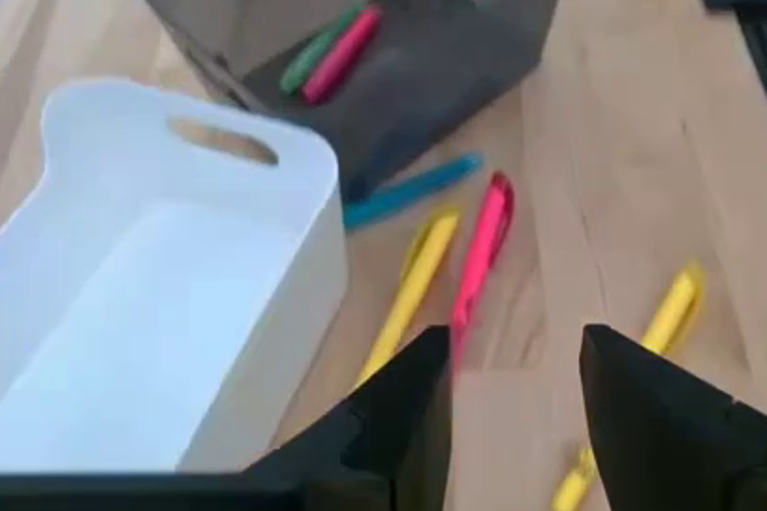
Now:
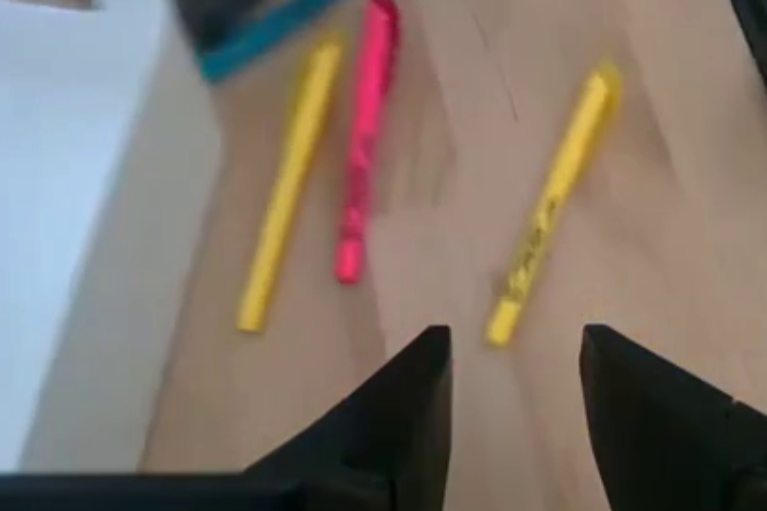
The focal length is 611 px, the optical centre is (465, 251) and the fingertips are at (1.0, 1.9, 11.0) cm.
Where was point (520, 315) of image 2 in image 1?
[587, 490]
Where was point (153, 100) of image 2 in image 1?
[315, 236]
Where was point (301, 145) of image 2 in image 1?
[414, 292]
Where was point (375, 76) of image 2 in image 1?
[485, 245]
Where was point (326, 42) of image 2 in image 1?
[448, 211]
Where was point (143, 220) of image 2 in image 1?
[276, 341]
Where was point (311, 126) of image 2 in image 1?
[423, 281]
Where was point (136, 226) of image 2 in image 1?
[269, 345]
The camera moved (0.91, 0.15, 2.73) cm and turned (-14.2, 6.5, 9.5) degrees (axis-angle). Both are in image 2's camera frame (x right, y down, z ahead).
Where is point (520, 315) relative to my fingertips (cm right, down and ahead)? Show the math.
In image 1: (587, 490)
Lens distortion: small, but the parallax is too slight for a reliable depth
Depth by eye ≈ 24.9 cm
Right of the camera = (x - centre x) * depth / focal length = (520 - 465) * 24.9 / 611 = 2.2 cm
Down from the camera = (y - centre y) * depth / focal length = (315 - 251) * 24.9 / 611 = 2.6 cm
Offset = (right, down, depth) - fingertips = (2.2, 2.6, 24.9) - (1.0, 1.9, 11.0) = (1.2, 0.7, 13.9) cm
Between the fingers? no
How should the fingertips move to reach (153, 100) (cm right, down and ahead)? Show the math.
In image 1: (315, 236)
Lens distortion: small
Without the rotation = (315, 236) rotated by (14.2, -6.5, -9.5) degrees = (219, 111)
Shift in x = 219 - 153 = 66 px
Pixels from centre = 219 - 465 = -246 px
Depth = (focal length * move right - pixels from centre * move ahead) / shift = (611 * 0.91 - (-246) * 2.73) / 66 = (556.01 - (-671.58)) / 66 = 1227.59 / 66 = 18.6 cm
Right of the camera = (x - centre x) * depth / focal length = (153 - 465) * 18.6 / 611 = -9.5 cm
Down from the camera = (y - centre y) * depth / focal length = (100 - 251) * 18.6 / 611 = -4.6 cm
Offset = (right, down, depth) - fingertips = (-9.5, -4.6, 18.6) - (1.0, 1.9, 11.0) = (-10.5, -6.5, 7.6) cm
Between the fingers? no
